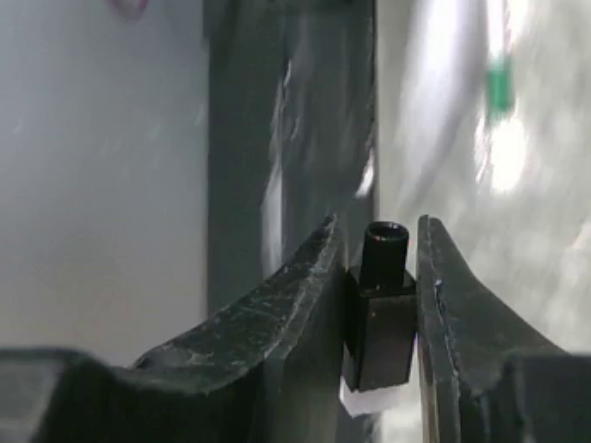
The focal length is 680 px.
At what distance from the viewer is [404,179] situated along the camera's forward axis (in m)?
0.392

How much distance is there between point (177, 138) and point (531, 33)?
0.804ft

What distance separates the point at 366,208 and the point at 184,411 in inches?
14.14

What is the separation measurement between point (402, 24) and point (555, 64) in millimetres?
97

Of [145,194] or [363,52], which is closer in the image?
[363,52]

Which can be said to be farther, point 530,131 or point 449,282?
point 530,131

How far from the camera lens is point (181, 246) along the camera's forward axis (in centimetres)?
46.7

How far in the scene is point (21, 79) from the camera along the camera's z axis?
1.821 ft

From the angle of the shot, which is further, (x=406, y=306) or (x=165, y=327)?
(x=165, y=327)

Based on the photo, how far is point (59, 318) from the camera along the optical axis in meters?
0.522

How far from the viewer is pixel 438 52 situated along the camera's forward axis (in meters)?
0.382

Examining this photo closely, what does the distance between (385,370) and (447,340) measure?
0.061 metres

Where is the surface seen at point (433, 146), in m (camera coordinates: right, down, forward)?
(0.080, -0.043, 0.383)

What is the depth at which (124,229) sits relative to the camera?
493mm

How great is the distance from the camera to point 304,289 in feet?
0.336

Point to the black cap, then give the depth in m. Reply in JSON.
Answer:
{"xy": [382, 316], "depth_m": 0.132}

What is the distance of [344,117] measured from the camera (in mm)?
411

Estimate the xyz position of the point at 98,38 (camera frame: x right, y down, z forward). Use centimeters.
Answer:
(-14.4, -13.6, 51.4)
